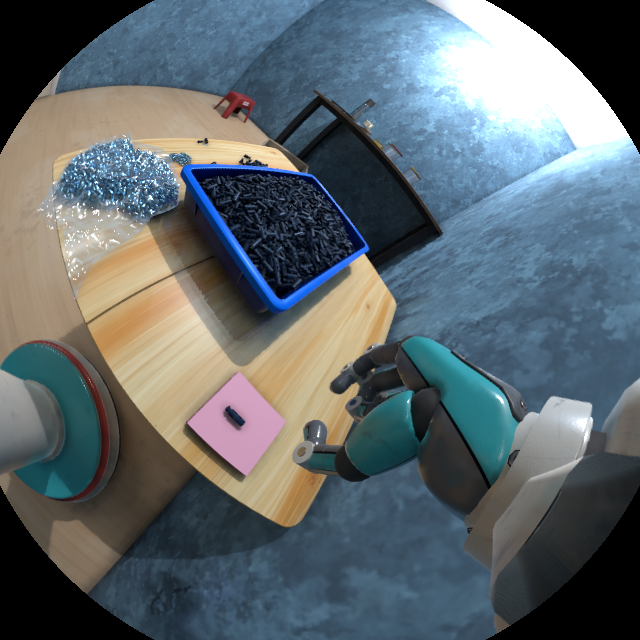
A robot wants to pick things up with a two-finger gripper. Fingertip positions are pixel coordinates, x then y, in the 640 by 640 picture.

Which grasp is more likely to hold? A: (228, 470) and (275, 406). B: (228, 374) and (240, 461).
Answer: A

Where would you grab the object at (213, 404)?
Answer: [[207, 390], [269, 451]]

